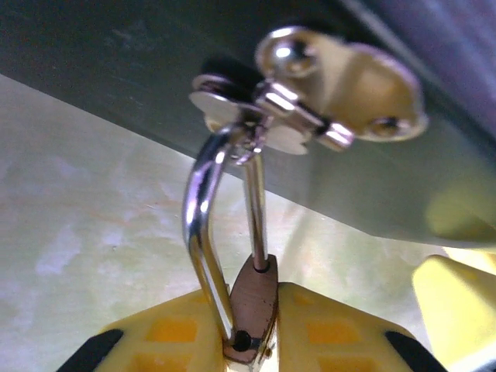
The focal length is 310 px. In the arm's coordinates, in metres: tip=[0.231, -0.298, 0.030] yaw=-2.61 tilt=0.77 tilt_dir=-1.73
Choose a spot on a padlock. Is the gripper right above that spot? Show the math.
Padlock: at (256, 291)
Spot straight below the gripper: (224, 268)
Gap right in the image ≈ -0.008 m (as if seen from straight overhead; perspective puts the point's pixel right of the landing spot)
Gap up in the image ≈ 0.001 m
Image right, in the arm's axes = (cos(yaw), sin(yaw)) = (cos(-2.61), sin(-2.61)) = (-0.862, -0.507)
Image up, in the arm's axes = (-sin(yaw), cos(yaw)) = (0.507, -0.862)
Move = gap right × image right + gap up × image up = -0.008 × (-0.862, -0.507) + 0.001 × (0.507, -0.862) = (0.007, 0.003) m
Target = tip + move = (0.231, -0.298) + (0.007, 0.003) = (0.238, -0.295) m
Distance to move = √(0.007² + 0.003²) = 0.008 m
Lined up (within 0.02 m)? 0.008 < 0.02, so yes
